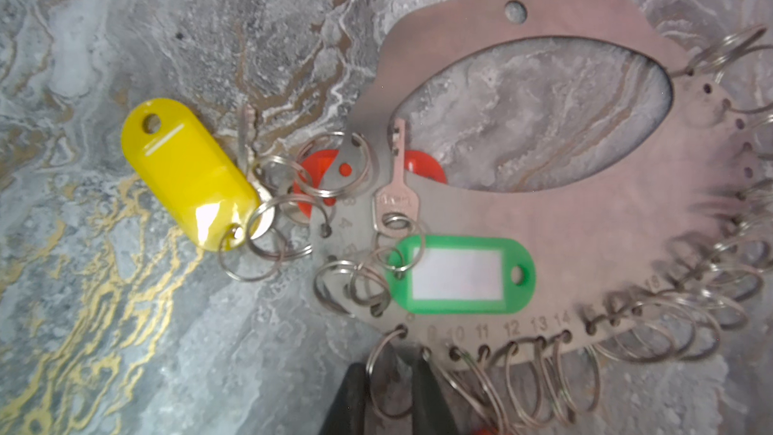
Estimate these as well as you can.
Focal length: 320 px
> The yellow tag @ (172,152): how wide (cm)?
2.2
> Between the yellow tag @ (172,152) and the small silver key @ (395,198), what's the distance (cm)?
6.7
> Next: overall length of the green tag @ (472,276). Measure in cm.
4.9
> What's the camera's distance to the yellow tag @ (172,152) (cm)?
9.4
